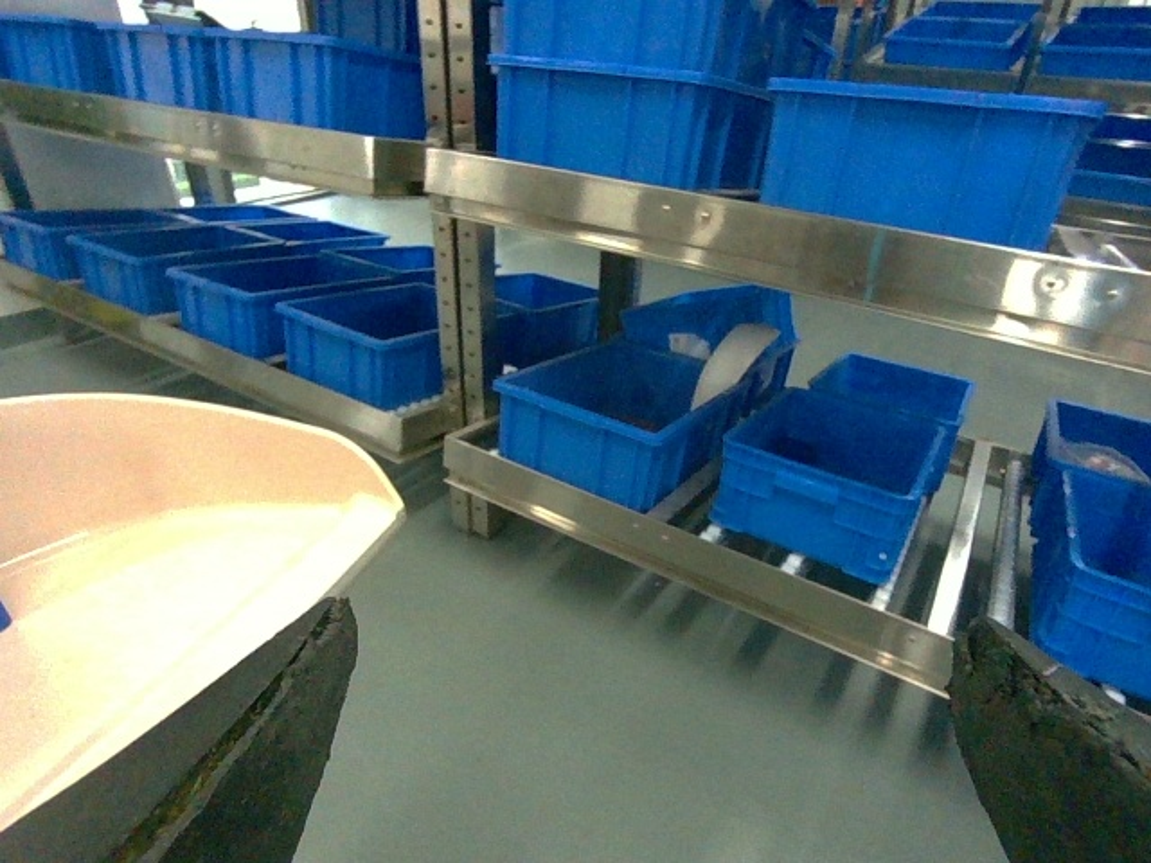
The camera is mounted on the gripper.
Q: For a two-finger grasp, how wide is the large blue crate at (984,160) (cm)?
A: about 15.3 cm
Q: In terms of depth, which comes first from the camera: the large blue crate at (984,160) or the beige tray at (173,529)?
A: the beige tray
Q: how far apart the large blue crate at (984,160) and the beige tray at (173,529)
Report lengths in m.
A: about 0.878 m
